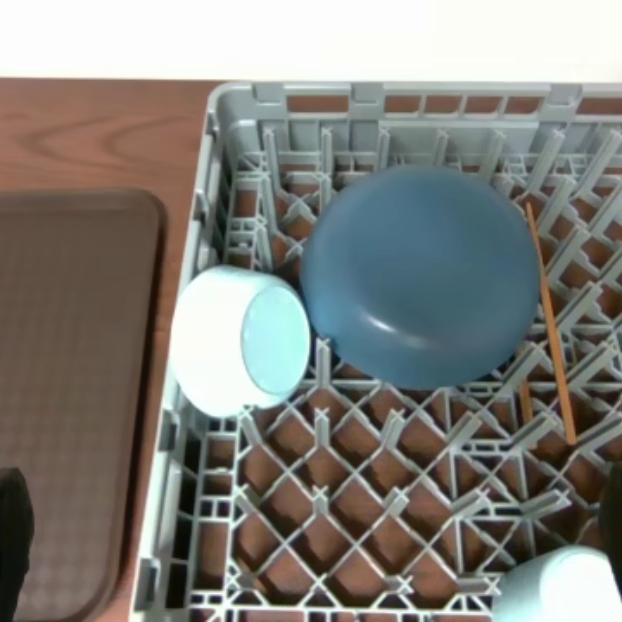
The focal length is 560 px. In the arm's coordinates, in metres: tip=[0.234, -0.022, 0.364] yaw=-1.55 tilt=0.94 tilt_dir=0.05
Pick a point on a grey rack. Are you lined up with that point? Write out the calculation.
Grey rack: at (349, 503)
Going straight down, the gripper lands at: (331, 595)
Error right in the image ≈ 0.014 m
Error up in the image ≈ 0.067 m
Image right, in the arm's axes = (cos(yaw), sin(yaw)) = (cos(-1.55), sin(-1.55)) = (0.021, -1.000)
Image up, in the arm's axes = (-sin(yaw), cos(yaw)) = (1.000, 0.021)
Move = error right * image right + error up * image up = 0.014 * (0.021, -1.000) + 0.067 * (1.000, 0.021) = (0.067, -0.013) m
Goal = tip + move = (0.234, -0.022) + (0.067, -0.013) = (0.301, -0.035) m
Length of the move = sqrt(0.067^2 + (-0.013)^2) = 0.068 m
Lined up (within 0.02 m)? 0.068 >= 0.02, so no
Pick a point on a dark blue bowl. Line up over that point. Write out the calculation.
Dark blue bowl: at (418, 261)
Going straight down, the gripper lands at: (331, 595)
Error right in the image ≈ 0.068 m
Error up in the image ≈ 0.226 m
Image right, in the arm's axes = (cos(yaw), sin(yaw)) = (cos(-1.55), sin(-1.55)) = (0.021, -1.000)
Image up, in the arm's axes = (-sin(yaw), cos(yaw)) = (1.000, 0.021)
Move = error right * image right + error up * image up = 0.068 * (0.021, -1.000) + 0.226 * (1.000, 0.021) = (0.227, -0.063) m
Goal = tip + move = (0.234, -0.022) + (0.227, -0.063) = (0.461, -0.085) m
Length of the move = sqrt(0.227^2 + (-0.063)^2) = 0.236 m
Lined up to begin with (within 0.02 m)? 0.236 >= 0.02, so no
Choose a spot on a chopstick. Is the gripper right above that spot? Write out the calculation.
Chopstick: at (569, 432)
Going straight down, the gripper lands at: (331, 595)
Error right in the image ≈ 0.191 m
Error up in the image ≈ 0.118 m
Image right, in the arm's axes = (cos(yaw), sin(yaw)) = (cos(-1.55), sin(-1.55)) = (0.021, -1.000)
Image up, in the arm's axes = (-sin(yaw), cos(yaw)) = (1.000, 0.021)
Move = error right * image right + error up * image up = 0.191 * (0.021, -1.000) + 0.118 * (1.000, 0.021) = (0.122, -0.189) m
Goal = tip + move = (0.234, -0.022) + (0.122, -0.189) = (0.356, -0.211) m
Length of the move = sqrt(0.122^2 + (-0.189)^2) = 0.225 m
Lined up (within 0.02 m)? 0.225 >= 0.02, so no
